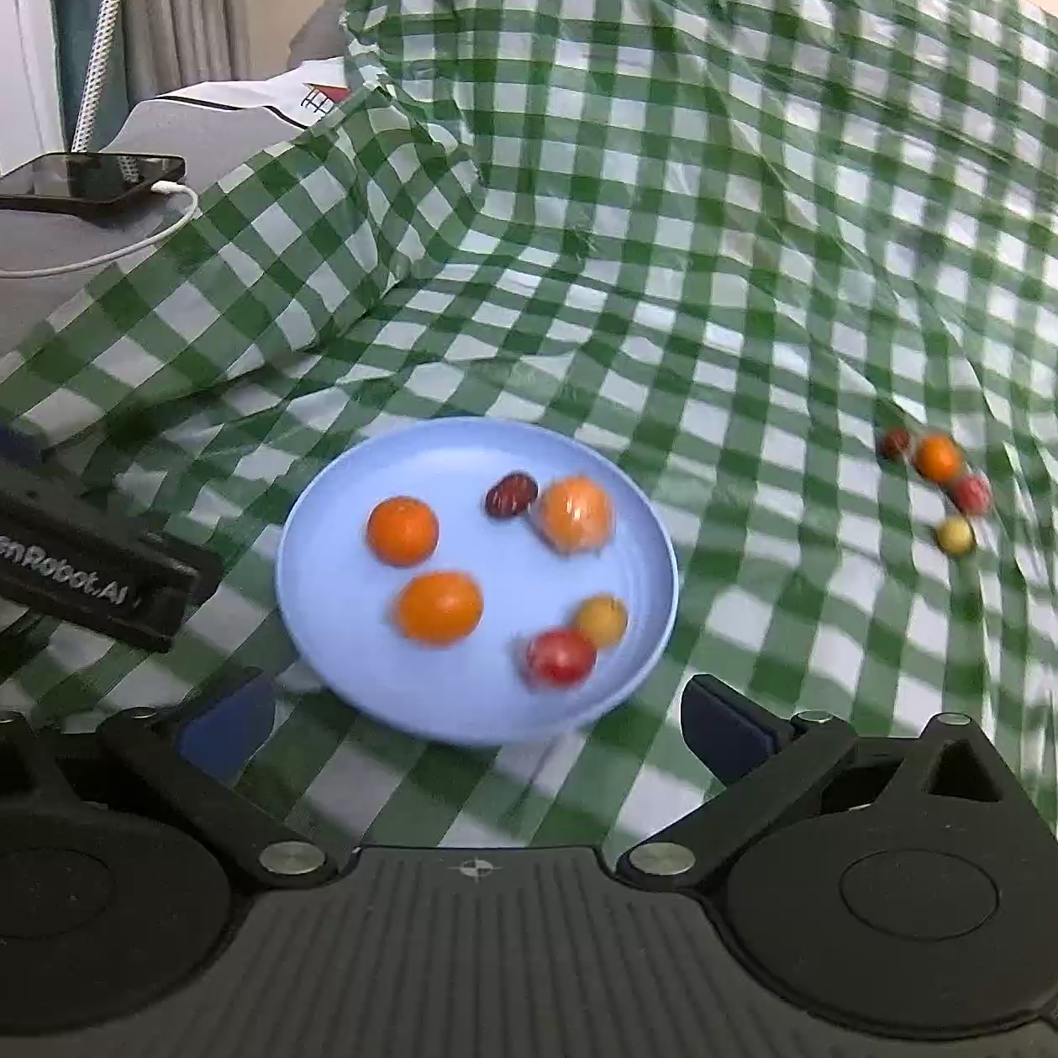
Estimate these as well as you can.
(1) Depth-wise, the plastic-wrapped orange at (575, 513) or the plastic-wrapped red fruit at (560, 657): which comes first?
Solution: the plastic-wrapped red fruit
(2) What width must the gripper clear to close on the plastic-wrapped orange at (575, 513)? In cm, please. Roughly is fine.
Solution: around 4 centimeters
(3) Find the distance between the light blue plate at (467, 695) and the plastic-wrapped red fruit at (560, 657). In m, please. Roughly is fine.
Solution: around 0.05 meters
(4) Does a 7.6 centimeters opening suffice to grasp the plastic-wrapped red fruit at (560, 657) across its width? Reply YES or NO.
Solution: YES
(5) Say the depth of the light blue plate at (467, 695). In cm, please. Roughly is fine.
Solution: around 28 centimeters
